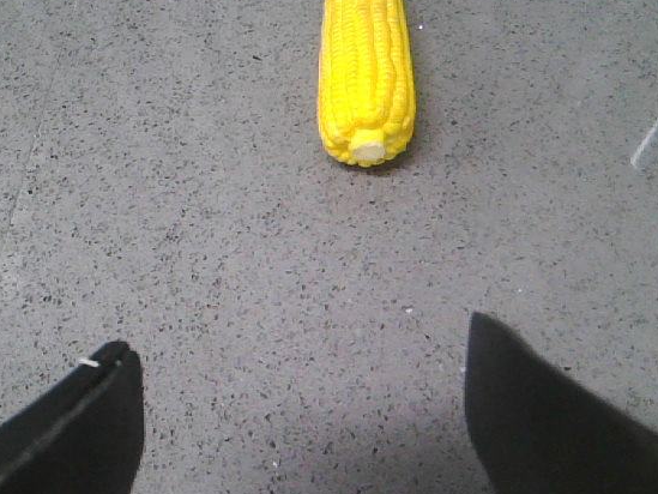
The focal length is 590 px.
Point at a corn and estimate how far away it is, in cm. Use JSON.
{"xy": [367, 101], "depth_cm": 28.4}
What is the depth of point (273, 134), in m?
0.334
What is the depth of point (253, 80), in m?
0.357
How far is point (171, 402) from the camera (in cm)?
25.4
